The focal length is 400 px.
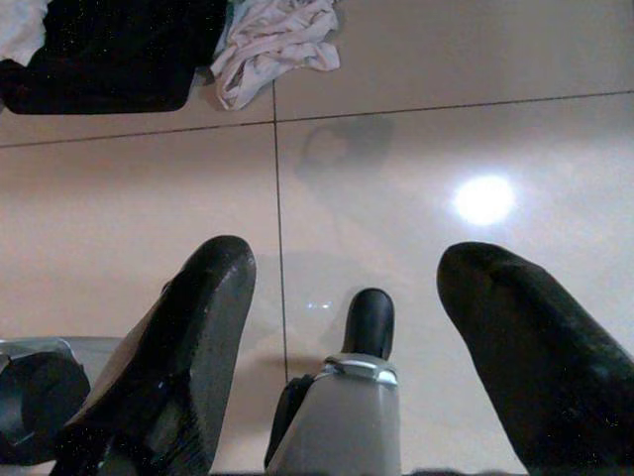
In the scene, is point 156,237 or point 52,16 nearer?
point 52,16

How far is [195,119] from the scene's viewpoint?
68.2cm

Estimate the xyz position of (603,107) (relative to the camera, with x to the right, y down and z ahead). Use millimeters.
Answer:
(435, -188, 606)

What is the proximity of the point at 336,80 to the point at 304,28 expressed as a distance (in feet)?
0.309

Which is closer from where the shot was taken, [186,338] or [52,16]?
[186,338]

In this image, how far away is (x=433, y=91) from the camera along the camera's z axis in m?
0.640

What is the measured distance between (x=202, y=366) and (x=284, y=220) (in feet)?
1.955

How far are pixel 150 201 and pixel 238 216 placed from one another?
159 millimetres

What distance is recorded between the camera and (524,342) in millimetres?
69

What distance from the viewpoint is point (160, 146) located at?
68.6cm

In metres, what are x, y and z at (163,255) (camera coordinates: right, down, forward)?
(-0.262, 0.041, 0.677)

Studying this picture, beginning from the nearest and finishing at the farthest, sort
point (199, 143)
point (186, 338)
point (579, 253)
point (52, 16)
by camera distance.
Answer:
point (186, 338)
point (52, 16)
point (579, 253)
point (199, 143)

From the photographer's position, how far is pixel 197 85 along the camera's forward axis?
685 mm

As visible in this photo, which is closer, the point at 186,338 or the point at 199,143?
the point at 186,338

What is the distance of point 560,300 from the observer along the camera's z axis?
0.068 metres

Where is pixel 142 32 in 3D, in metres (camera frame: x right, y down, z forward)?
(-0.238, -0.269, 0.537)

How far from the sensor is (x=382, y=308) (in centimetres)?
61.2

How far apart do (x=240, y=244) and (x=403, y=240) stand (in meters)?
0.560

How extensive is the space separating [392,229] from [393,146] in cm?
13.4

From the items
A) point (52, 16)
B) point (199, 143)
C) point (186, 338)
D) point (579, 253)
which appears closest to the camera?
point (186, 338)

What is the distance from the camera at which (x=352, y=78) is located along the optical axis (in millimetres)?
654

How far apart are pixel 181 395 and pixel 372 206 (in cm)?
59.8

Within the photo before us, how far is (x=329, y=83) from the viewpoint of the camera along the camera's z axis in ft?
2.158
